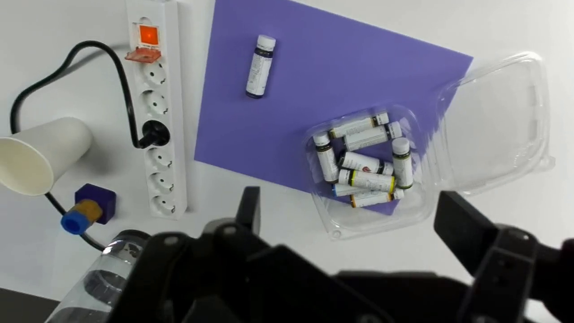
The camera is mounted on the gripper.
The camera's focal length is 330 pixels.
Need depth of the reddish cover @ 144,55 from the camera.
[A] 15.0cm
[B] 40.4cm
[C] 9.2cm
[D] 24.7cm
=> [B]
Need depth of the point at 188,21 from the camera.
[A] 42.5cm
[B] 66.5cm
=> [A]
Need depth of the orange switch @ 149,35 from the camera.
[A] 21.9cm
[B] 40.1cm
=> [B]
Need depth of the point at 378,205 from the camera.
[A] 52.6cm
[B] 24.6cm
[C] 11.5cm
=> [A]
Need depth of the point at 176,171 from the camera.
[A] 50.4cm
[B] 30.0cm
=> [A]
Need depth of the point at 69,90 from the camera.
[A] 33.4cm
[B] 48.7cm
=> [B]
